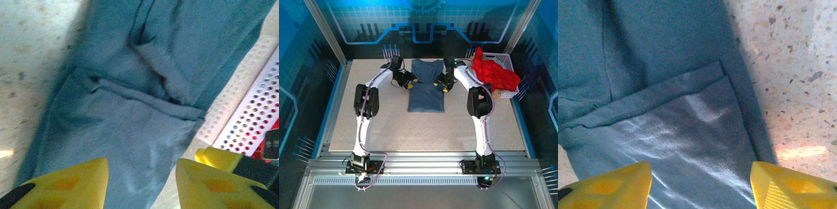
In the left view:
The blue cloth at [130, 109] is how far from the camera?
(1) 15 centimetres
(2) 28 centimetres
1
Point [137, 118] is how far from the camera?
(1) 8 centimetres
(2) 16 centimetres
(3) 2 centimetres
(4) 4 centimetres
2
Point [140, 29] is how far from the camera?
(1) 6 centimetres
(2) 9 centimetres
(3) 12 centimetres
3
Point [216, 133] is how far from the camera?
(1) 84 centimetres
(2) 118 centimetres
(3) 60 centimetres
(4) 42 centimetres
4
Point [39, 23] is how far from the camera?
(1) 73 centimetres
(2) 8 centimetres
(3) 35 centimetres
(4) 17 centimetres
2
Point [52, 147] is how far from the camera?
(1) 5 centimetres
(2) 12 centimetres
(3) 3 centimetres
2
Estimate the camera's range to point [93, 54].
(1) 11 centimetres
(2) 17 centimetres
1
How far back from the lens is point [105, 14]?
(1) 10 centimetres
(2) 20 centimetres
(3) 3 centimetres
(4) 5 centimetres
1
